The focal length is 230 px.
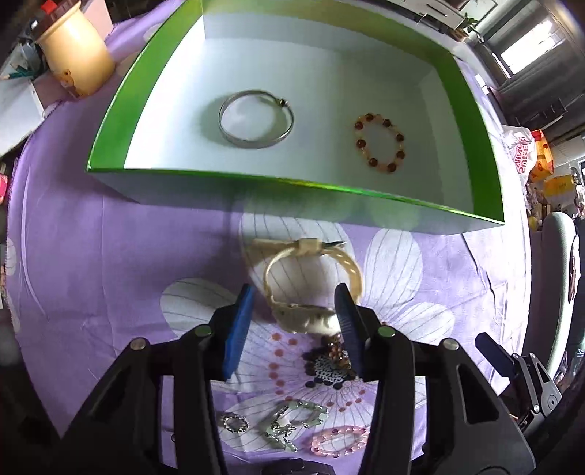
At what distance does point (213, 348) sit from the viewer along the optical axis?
67 mm

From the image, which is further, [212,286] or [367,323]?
[212,286]

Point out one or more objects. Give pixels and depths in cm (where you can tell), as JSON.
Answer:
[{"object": "silver bangle", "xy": [255, 119]}, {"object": "cream watch", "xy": [311, 288], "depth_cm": 15.8}, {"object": "amber bracelet", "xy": [380, 143]}]

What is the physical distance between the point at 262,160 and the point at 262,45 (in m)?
0.146

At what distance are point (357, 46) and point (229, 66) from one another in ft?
0.457

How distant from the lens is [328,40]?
174 millimetres

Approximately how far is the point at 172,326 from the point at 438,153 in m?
0.293

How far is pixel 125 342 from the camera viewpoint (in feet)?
0.414

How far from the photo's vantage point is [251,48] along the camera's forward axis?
0.573 feet

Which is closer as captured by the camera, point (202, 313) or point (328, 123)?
point (202, 313)

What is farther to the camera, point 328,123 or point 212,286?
point 328,123

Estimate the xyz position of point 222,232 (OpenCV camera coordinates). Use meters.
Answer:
(-0.049, 0.000, 0.153)

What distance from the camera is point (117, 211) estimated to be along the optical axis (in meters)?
0.138

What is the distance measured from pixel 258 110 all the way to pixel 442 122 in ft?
0.633

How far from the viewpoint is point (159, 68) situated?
4.46 inches

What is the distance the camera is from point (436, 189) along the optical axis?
187 mm

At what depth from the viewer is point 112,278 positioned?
131 millimetres

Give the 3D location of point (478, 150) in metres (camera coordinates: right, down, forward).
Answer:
(0.164, -0.072, 0.138)
